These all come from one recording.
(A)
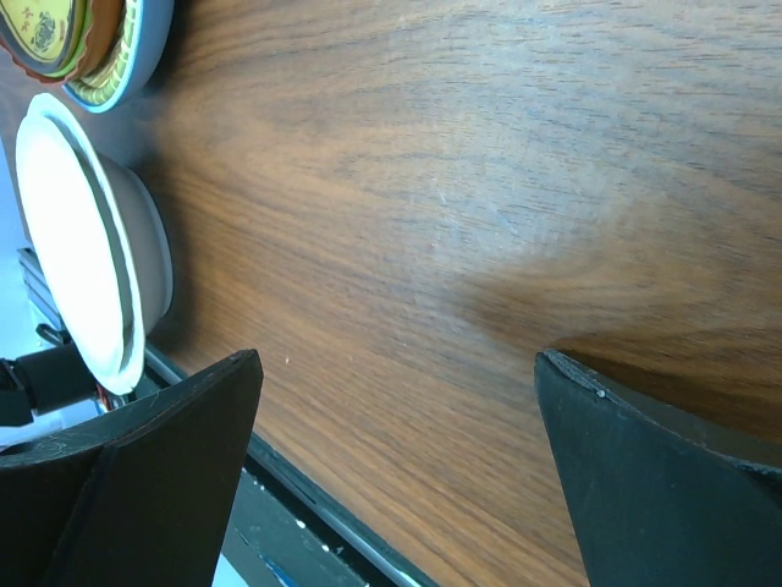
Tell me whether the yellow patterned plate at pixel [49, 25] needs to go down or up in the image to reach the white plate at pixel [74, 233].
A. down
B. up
A.
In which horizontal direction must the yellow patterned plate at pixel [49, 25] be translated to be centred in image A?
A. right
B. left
A.
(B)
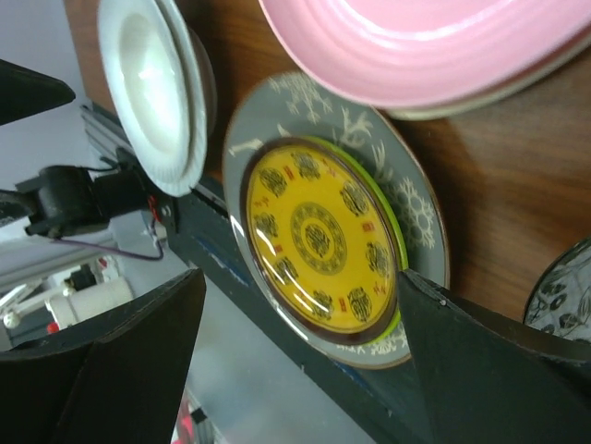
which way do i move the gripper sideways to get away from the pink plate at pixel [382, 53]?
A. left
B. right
A.
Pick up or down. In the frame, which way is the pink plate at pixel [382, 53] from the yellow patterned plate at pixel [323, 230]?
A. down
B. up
B.
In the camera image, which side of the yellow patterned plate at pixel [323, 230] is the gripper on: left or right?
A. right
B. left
B.
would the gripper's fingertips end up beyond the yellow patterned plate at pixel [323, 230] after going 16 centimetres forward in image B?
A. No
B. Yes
B.
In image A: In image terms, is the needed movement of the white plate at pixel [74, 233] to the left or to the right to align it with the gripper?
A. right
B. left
A.
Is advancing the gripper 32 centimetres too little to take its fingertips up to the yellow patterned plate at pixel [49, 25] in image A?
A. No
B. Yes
A.
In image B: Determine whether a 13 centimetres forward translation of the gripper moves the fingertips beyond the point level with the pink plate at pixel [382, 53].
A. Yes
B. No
A.
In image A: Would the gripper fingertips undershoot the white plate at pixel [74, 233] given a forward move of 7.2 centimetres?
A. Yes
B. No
A.
